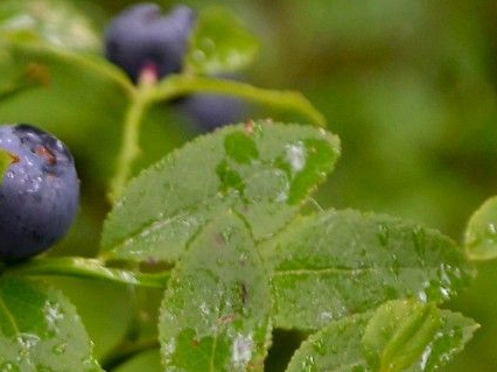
How far is the green leaf at (217,187) from me, looking through this camera? No need to be exact.

roughly 4 inches

How far is the small new leaf at (215,322) from me, looking through this camera? No need to be exact.

roughly 4 inches

